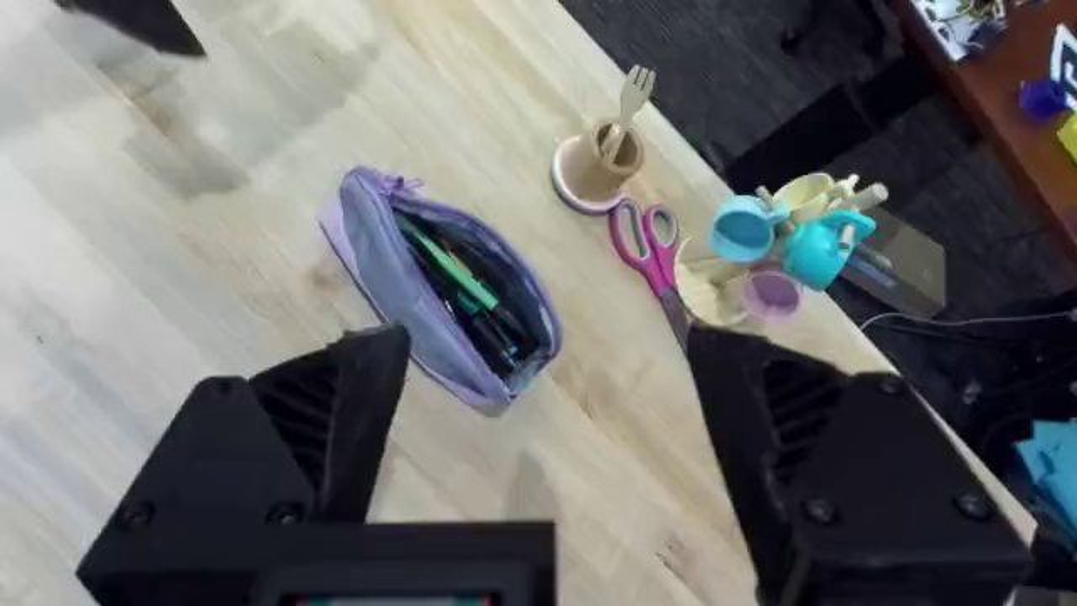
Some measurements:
[request] How wide is the small cup near <742, 229> where the fingers would close on it?
[reply] 2.0 inches
[request] Estimate the real-world distance between the small cup near <742, 229> and the fork near <636, 86>.
[reply] 6.2 inches
